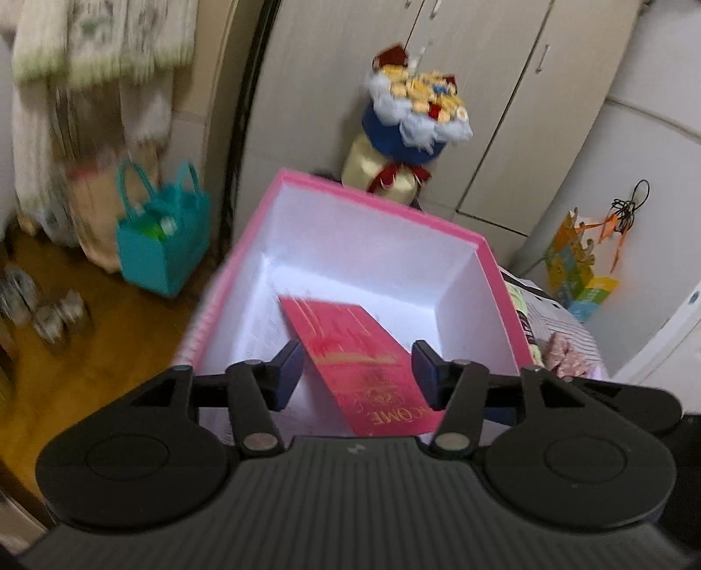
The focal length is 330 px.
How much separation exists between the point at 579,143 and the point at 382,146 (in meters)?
0.764

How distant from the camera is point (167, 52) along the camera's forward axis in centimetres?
63.0

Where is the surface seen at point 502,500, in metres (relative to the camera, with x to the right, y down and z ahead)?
(0.026, 0.040, 0.042)

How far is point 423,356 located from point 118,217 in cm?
97.5

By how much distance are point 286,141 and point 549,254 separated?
0.875m

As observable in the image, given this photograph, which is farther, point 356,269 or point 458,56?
point 458,56

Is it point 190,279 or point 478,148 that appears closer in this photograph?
point 478,148

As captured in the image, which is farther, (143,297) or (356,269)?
(143,297)

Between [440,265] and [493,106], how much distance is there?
764 mm

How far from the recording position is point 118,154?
0.752 metres

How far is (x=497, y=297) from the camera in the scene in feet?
0.848

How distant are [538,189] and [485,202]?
21.3 cm

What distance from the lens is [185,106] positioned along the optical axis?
2.903ft

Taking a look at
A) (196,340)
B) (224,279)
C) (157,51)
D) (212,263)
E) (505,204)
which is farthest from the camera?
(212,263)

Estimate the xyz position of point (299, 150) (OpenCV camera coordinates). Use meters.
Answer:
(-0.160, -0.352, 0.908)

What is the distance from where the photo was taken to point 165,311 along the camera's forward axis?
3.174ft

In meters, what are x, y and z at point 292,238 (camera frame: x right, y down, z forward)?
(-0.060, -0.031, 0.317)

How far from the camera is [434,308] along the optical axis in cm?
36.3

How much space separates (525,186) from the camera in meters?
0.991

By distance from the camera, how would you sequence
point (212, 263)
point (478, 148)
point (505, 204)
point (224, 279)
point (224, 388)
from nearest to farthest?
point (224, 388) < point (224, 279) < point (478, 148) < point (505, 204) < point (212, 263)

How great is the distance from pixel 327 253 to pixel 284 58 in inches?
27.54

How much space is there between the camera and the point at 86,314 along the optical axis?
806 millimetres

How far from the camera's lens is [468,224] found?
43.09 inches
